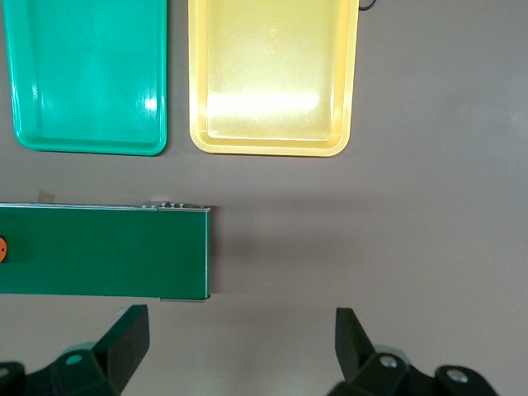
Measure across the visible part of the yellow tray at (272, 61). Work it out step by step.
Physical span ~ 26.3 cm
Edges: (190, 78), (352, 78)
Apparent span = 352 - 190 = 162 px
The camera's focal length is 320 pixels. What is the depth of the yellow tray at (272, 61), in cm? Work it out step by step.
Depth = focal length * physical span / apparent span = 320 * 26.3 / 162 = 52.0 cm
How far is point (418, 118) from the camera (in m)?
0.549
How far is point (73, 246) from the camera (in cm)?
51.4
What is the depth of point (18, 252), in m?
0.515
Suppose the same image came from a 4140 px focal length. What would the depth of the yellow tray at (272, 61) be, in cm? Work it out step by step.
Depth = focal length * physical span / apparent span = 4140 * 26.3 / 162 = 672.1 cm
